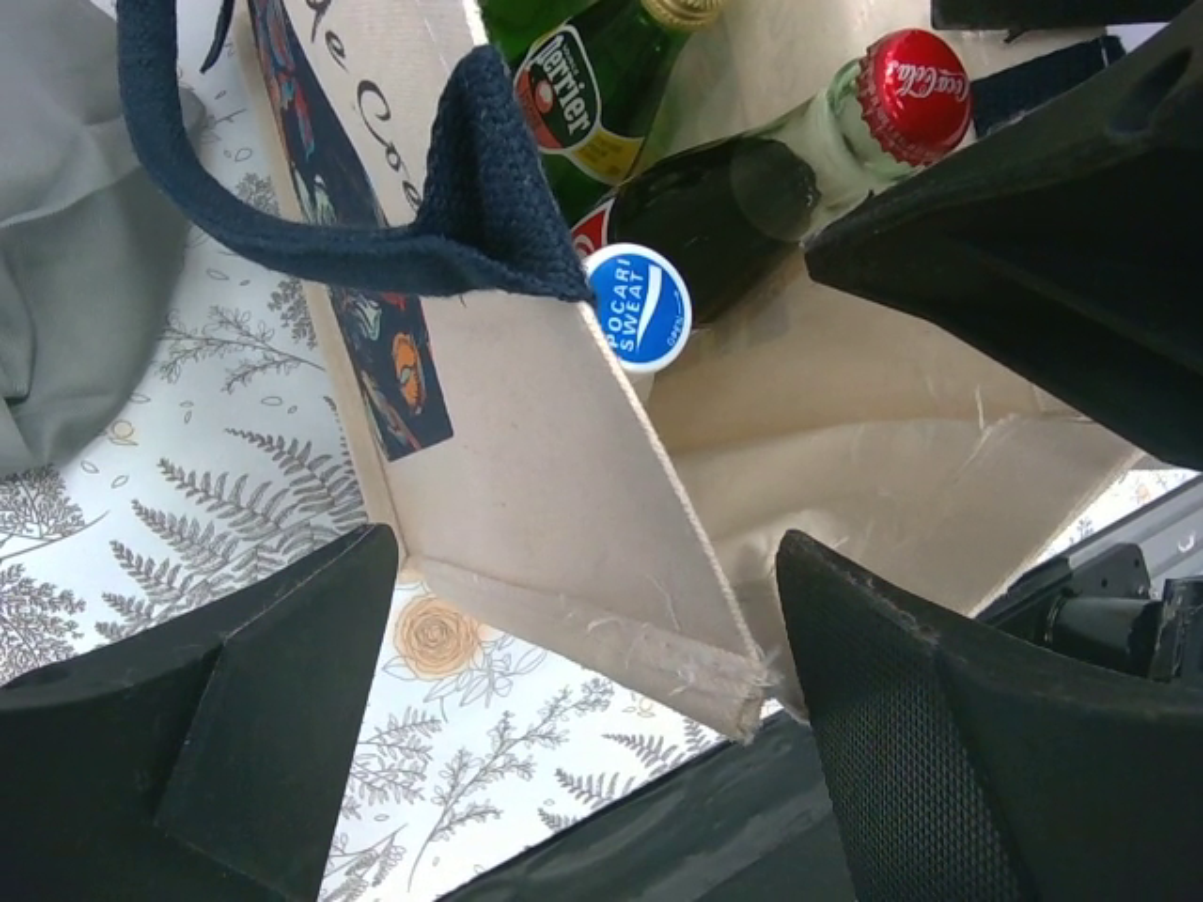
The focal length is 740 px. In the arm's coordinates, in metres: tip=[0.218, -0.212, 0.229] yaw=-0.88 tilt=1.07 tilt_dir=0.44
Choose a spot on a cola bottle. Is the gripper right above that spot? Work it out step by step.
Cola bottle: at (728, 205)
Where the gripper would land: (579, 546)
Gap right in the picture ≈ 0.048 m
Gap up in the picture ≈ 0.089 m
Picture right, in the arm's axes = (cos(yaw), sin(yaw)) = (cos(-0.88), sin(-0.88)) = (0.637, -0.771)
Picture up, in the arm's axes = (-sin(yaw), cos(yaw)) = (0.771, 0.637)
Move = gap right · picture right + gap up · picture up = 0.048 · (0.637, -0.771) + 0.089 · (0.771, 0.637) = (0.099, 0.020) m
Target = tip + move = (0.218, -0.212) + (0.099, 0.020) = (0.317, -0.192) m
Distance to move = √(0.099² + 0.020²) = 0.101 m
Lined up (within 0.02 m)? 0.101 ≥ 0.02, so no
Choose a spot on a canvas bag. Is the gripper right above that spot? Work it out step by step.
Canvas bag: at (549, 517)
Where the gripper would land: (579, 546)
Gap right in the picture ≈ -0.007 m
Gap up in the picture ≈ 0.006 m
Picture right, in the arm's axes = (cos(yaw), sin(yaw)) = (cos(-0.88), sin(-0.88)) = (0.637, -0.771)
Picture up, in the arm's axes = (-sin(yaw), cos(yaw)) = (0.771, 0.637)
Move = gap right · picture right + gap up · picture up = -0.007 · (0.637, -0.771) + 0.006 · (0.771, 0.637) = (0.000, 0.009) m
Target = tip + move = (0.218, -0.212) + (0.000, 0.009) = (0.218, -0.203) m
Distance to move = √(0.000² + 0.009²) = 0.009 m
Lined up (within 0.02 m)? 0.009 < 0.02, so yes
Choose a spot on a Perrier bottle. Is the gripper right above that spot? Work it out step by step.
Perrier bottle: at (591, 79)
Where the gripper would land: (579, 546)
Gap right in the picture ≈ 0.032 m
Gap up in the picture ≈ 0.154 m
Picture right, in the arm's axes = (cos(yaw), sin(yaw)) = (cos(-0.88), sin(-0.88)) = (0.637, -0.771)
Picture up, in the arm's axes = (-sin(yaw), cos(yaw)) = (0.771, 0.637)
Move = gap right · picture right + gap up · picture up = 0.032 · (0.637, -0.771) + 0.154 · (0.771, 0.637) = (0.139, 0.073) m
Target = tip + move = (0.218, -0.212) + (0.139, 0.073) = (0.357, -0.139) m
Distance to move = √(0.139² + 0.073²) = 0.157 m
Lined up (within 0.02 m)? 0.157 ≥ 0.02, so no
